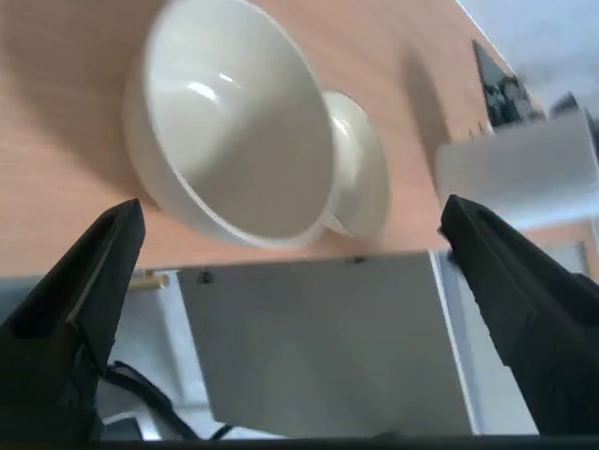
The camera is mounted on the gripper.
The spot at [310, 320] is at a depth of 799 millimetres.
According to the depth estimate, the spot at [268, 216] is 278 millimetres from the camera.
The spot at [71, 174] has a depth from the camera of 205 millimetres.
